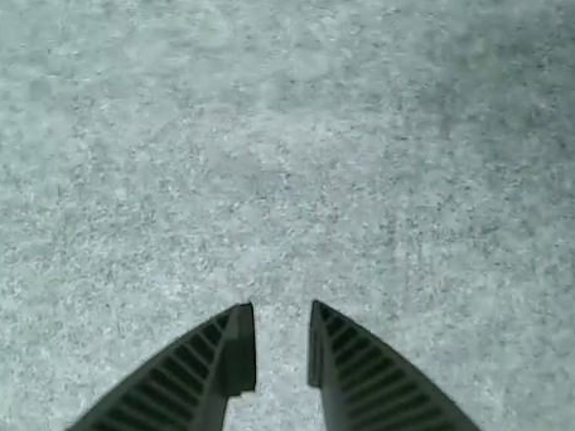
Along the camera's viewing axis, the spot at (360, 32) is 26 centimetres out.
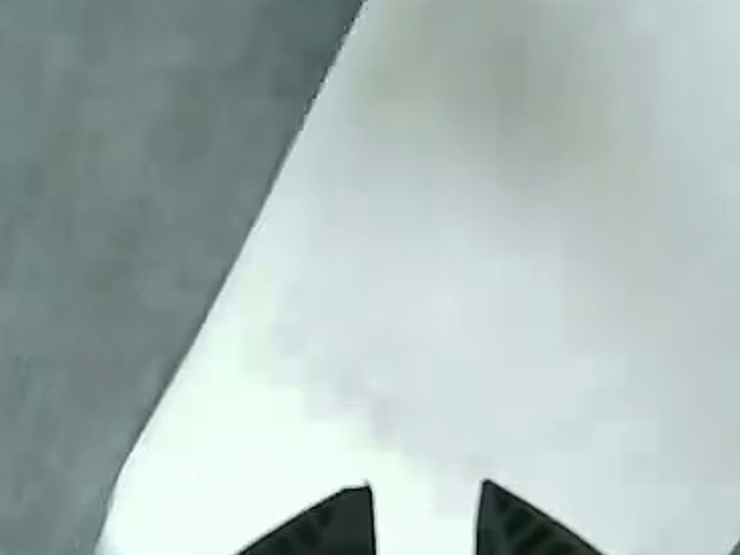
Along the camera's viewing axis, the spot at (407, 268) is 24 centimetres out.
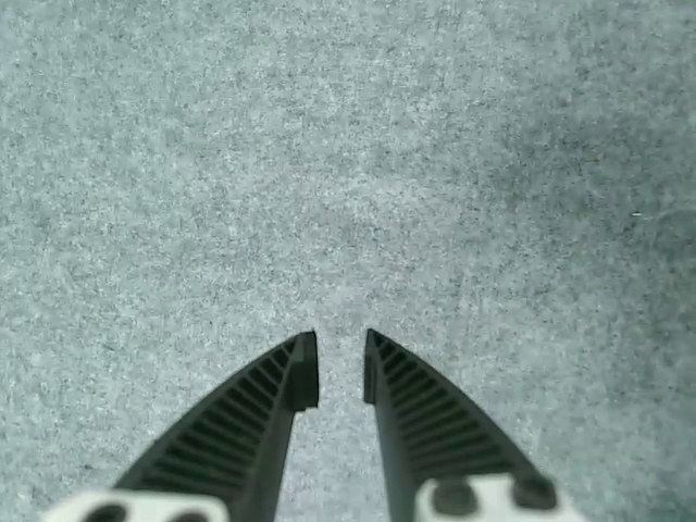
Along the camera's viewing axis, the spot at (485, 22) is 27 centimetres out.
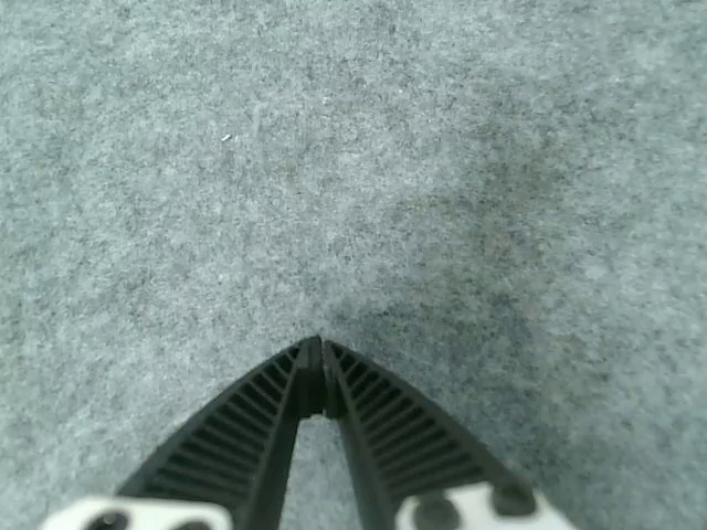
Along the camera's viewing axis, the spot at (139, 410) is 16 centimetres out.
